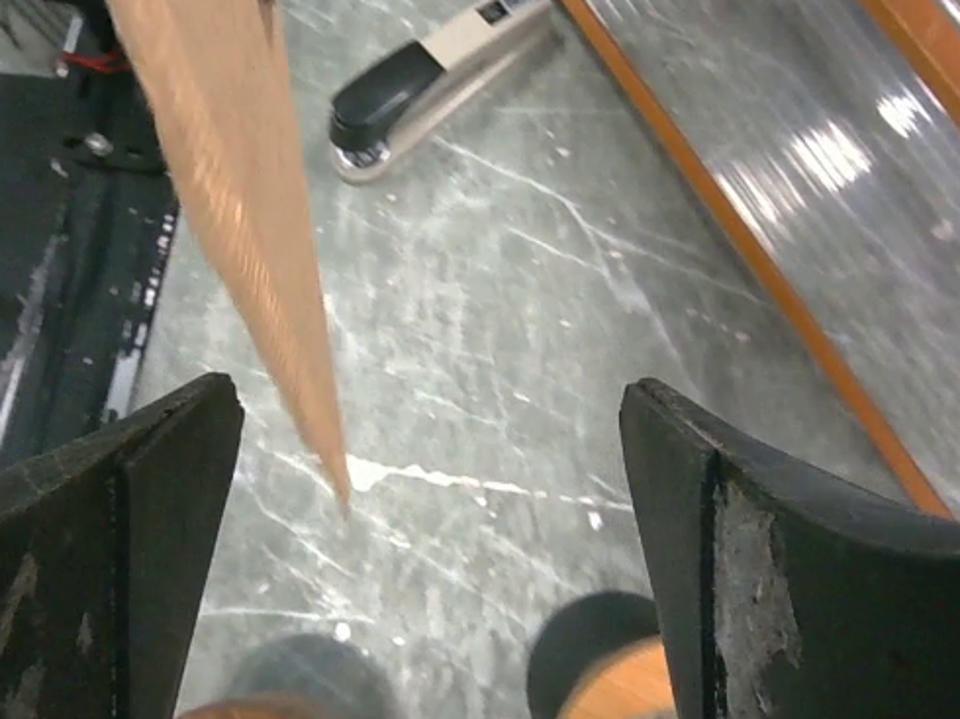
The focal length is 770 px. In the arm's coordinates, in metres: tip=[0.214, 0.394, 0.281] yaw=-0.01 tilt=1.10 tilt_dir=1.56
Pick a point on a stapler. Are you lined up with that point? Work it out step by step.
Stapler: pixel (412, 91)
Going straight down, the gripper lands at: (451, 435)
Error right in the image ≈ -0.021 m
Error up in the image ≈ 0.172 m
Image right, in the arm's axes = (cos(yaw), sin(yaw)) = (cos(-0.01), sin(-0.01)) = (1.000, -0.010)
Image up, in the arm's axes = (-sin(yaw), cos(yaw)) = (0.010, 1.000)
Move = error right · image right + error up · image up = -0.021 · (1.000, -0.010) + 0.172 · (0.010, 1.000) = (-0.019, 0.172) m
New position = tip + move = (0.214, 0.394) + (-0.019, 0.172) = (0.195, 0.566) m
Distance to move = √((-0.019)² + 0.172²) = 0.173 m
Lined up (within 0.02 m)? 0.173 ≥ 0.02, so no
